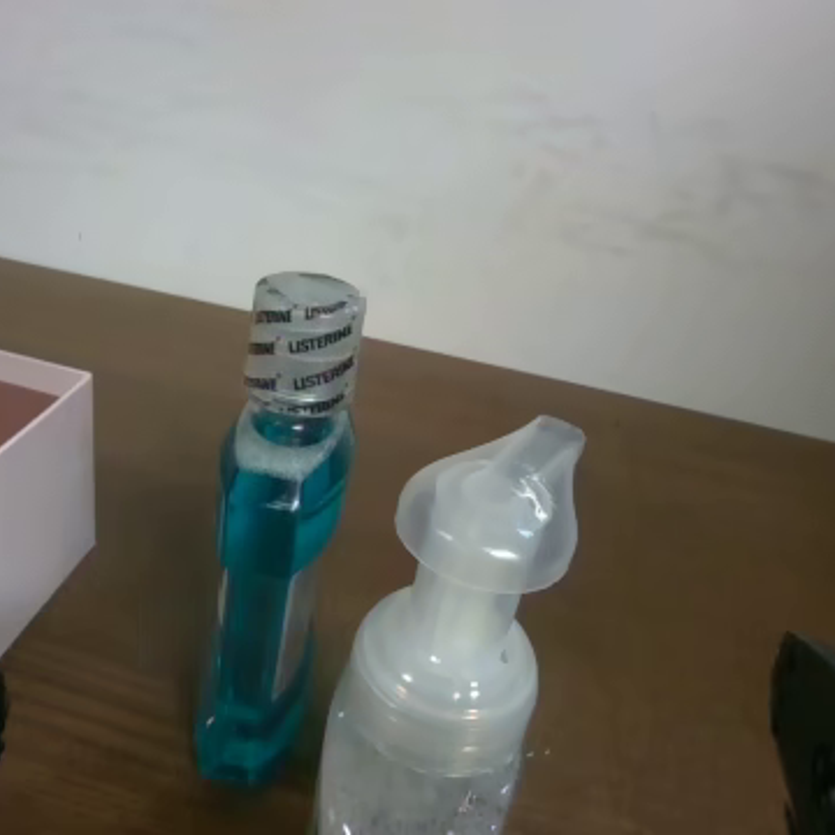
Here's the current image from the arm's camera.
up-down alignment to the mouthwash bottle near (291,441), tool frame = down: 23 mm
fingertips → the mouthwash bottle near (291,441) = 121 mm
